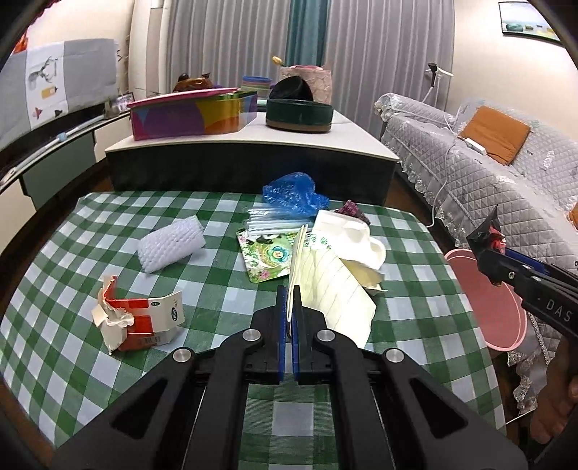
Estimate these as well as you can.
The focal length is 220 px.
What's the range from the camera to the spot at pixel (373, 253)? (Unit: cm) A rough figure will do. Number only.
26

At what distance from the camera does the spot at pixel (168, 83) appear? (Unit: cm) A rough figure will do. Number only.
158

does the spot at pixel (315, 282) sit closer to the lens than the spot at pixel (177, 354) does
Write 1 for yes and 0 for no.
0

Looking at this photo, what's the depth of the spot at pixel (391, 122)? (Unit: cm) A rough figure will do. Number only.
135

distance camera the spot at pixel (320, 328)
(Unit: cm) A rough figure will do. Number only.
9

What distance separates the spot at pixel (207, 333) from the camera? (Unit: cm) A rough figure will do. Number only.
18

